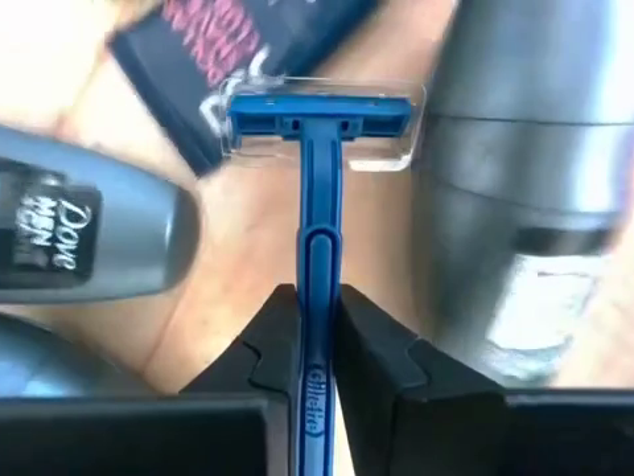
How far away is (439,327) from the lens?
0.338ft

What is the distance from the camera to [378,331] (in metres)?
0.080

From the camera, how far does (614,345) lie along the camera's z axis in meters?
0.135

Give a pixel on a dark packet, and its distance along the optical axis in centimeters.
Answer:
(256, 41), 10.5 centimeters

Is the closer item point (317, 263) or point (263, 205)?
point (317, 263)

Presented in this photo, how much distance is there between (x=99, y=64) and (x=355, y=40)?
72 millimetres

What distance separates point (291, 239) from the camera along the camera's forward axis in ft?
0.409

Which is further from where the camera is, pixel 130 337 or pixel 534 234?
pixel 130 337

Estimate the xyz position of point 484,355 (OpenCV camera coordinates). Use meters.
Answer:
(0.038, 0.027, 0.101)

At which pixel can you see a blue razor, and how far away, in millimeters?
[316,172], 99 millimeters

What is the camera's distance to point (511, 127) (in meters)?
0.085

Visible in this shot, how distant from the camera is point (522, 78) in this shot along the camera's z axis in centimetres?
8.5

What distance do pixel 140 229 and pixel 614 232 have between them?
0.105m

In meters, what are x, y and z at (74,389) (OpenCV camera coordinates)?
(-0.060, 0.037, 0.101)

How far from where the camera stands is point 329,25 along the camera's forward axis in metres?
0.103

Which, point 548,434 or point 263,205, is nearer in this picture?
point 548,434

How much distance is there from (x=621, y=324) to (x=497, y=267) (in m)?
0.070

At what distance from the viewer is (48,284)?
0.097 meters
